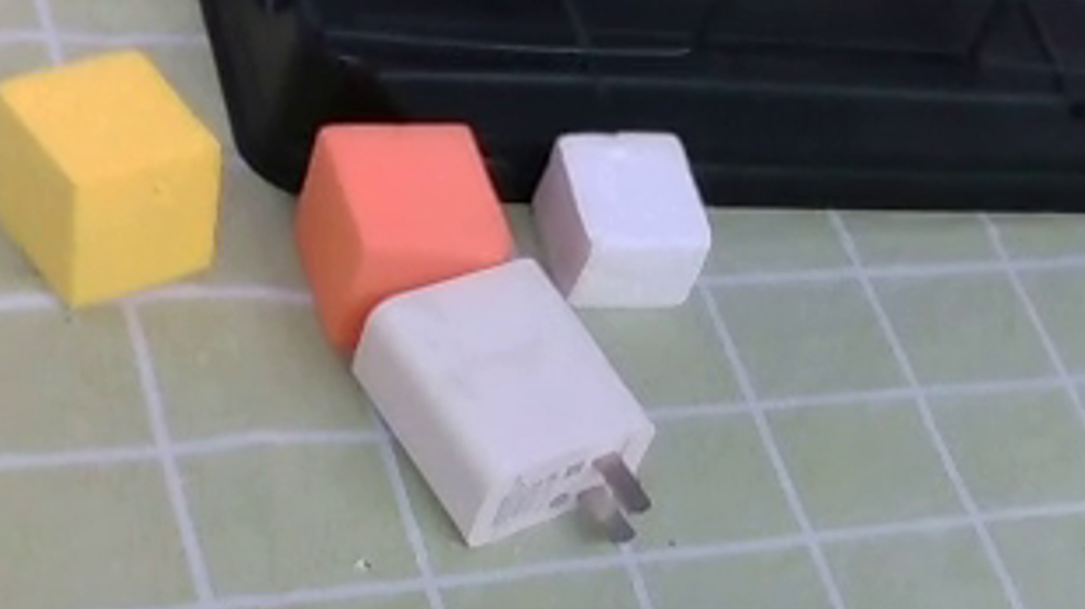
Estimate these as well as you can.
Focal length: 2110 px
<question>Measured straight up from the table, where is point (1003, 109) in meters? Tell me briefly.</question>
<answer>Relative to the table, the height of point (1003, 109) is 0.030 meters.</answer>
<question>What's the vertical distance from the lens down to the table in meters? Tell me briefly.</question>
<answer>The camera is 0.374 meters above the table.</answer>
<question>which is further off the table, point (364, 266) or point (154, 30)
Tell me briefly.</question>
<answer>The one that's higher is point (364, 266).</answer>
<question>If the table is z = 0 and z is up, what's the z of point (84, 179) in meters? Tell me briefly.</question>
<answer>Relative to the table, the height of point (84, 179) is 0.036 meters.</answer>
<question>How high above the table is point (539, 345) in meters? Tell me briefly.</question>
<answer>Point (539, 345) is 0.027 meters above the table.</answer>
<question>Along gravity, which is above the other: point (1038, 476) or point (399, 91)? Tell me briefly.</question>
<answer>Of point (1038, 476) and point (399, 91), point (399, 91) is higher.</answer>
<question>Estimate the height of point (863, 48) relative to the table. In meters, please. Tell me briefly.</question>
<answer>Relative to the table, the height of point (863, 48) is 0.016 meters.</answer>
